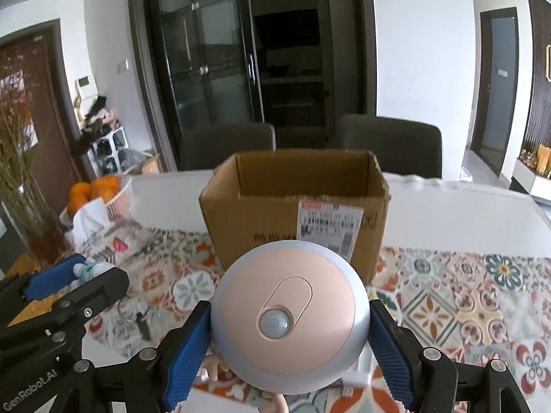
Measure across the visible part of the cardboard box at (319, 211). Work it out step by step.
Actual span ≈ 22.8 cm
Edge pixels: (199, 199), (385, 219)
Apparent span = sqrt((385 - 199)^2 + (219 - 199)^2) = 187 px
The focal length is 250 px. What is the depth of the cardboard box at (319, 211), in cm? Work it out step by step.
Depth = focal length * actual span / apparent span = 250 * 22.8 / 187 = 30.5 cm
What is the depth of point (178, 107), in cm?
156.0
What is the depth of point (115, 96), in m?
1.41
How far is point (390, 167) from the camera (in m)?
0.77
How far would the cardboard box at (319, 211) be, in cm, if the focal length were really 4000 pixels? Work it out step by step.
Depth = focal length * actual span / apparent span = 4000 * 22.8 / 187 = 487.7 cm
